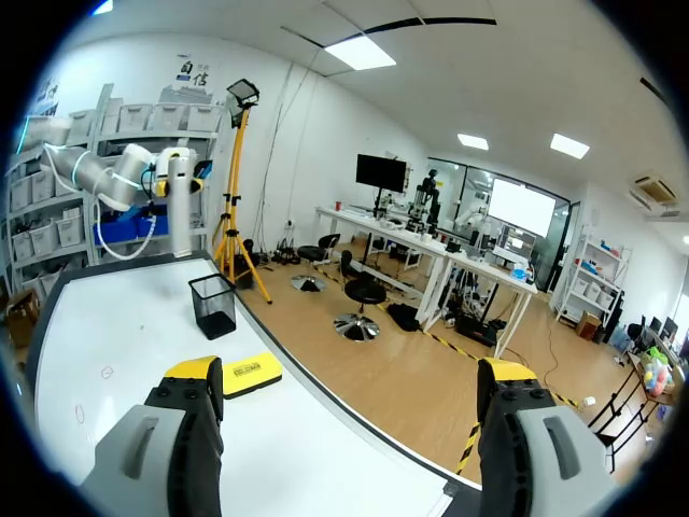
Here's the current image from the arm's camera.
Q: Please tell me the depth of the dark screen @ (382, 172) as seen from the camera. Use cm. Just the number.
A: 236
Q: Need to know the nearer one: pixel (176, 148) or the swivel chair @ (364, 293).
A: pixel (176, 148)
Q: Of the two, pixel (284, 374) and pixel (494, 126), which is closest to the camera?
A: pixel (284, 374)
Q: In this picture, how far from the camera is pixel (437, 203) in cm? Just the number.
A: 385
Q: Under 800 centimetres from the camera, pixel (413, 276)? Return a boolean.
A: True
Q: Roughly how much farther back than pixel (385, 217) is pixel (430, 207) in cm? Just the number.
A: 107
Q: Tell me the distance between the swivel chair @ (364, 293) and the dark screen @ (382, 172). Use cm. Just the number.
A: 147
